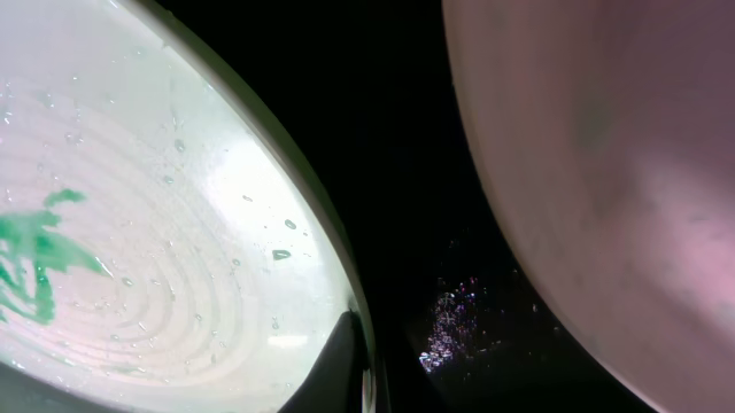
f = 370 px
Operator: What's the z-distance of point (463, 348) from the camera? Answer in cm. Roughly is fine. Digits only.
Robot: 10
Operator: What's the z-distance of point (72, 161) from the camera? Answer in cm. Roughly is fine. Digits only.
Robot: 10
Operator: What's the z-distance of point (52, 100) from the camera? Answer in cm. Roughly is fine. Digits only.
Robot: 9
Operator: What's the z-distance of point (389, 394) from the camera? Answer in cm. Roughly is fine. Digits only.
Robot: 6
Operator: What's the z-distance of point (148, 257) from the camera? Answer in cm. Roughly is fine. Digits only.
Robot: 11
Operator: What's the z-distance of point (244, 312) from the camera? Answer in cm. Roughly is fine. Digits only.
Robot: 11
